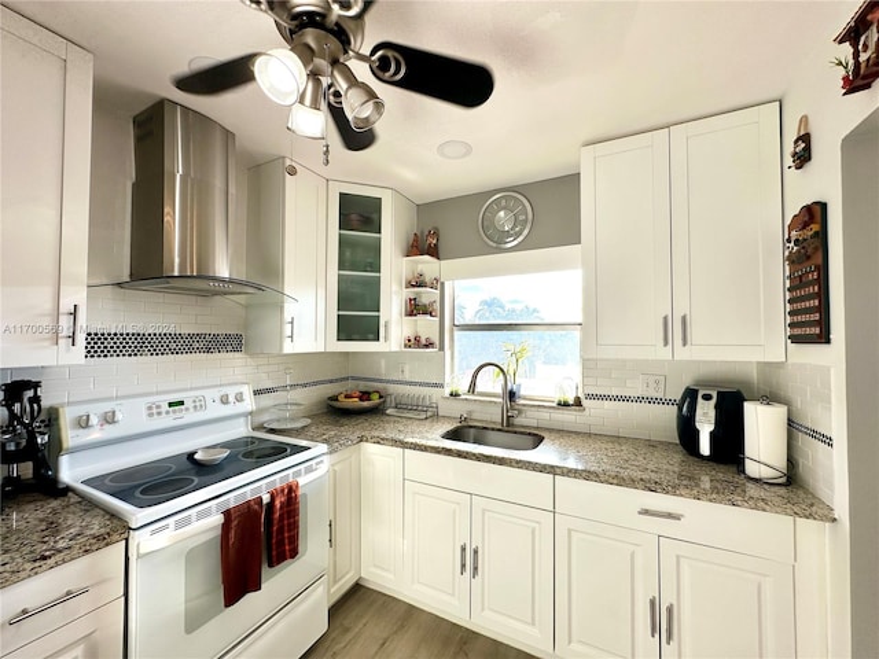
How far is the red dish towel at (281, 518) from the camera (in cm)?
154.5
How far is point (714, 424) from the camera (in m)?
1.638
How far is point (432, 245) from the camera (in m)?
2.639
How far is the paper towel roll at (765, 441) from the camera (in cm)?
141.9
